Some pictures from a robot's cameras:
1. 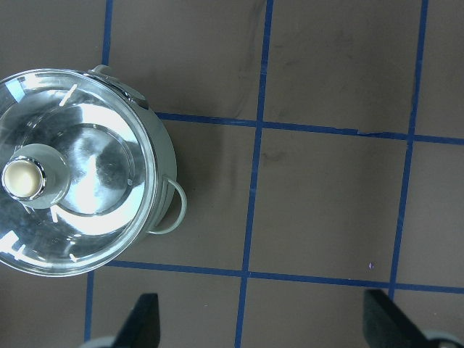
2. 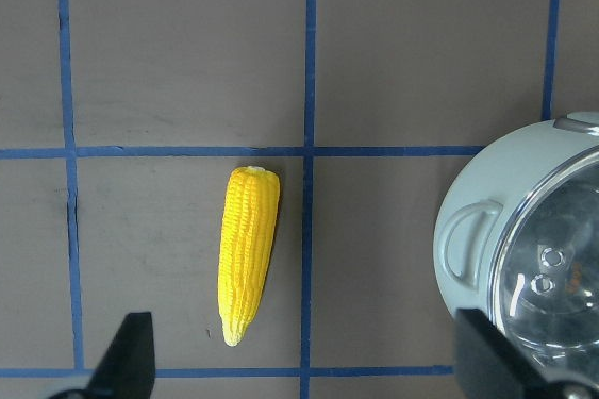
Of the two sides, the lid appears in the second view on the right.
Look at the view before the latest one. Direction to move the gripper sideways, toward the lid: left.
